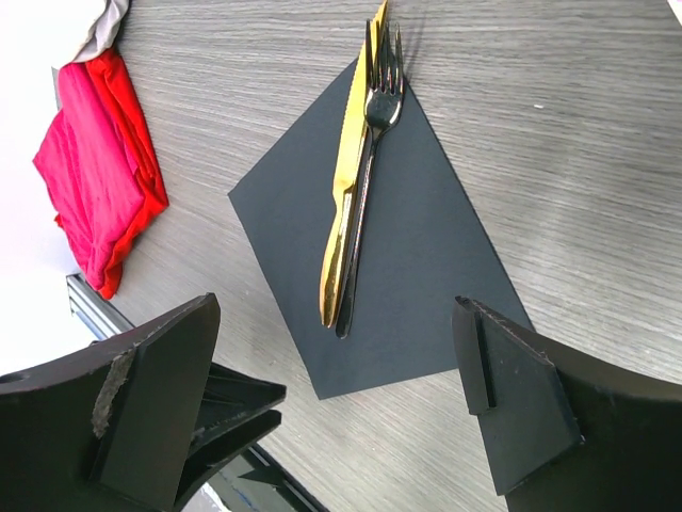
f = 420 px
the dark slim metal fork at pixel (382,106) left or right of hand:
right
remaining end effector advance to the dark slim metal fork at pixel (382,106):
14.4 cm
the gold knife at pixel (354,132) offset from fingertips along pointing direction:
14.6 cm
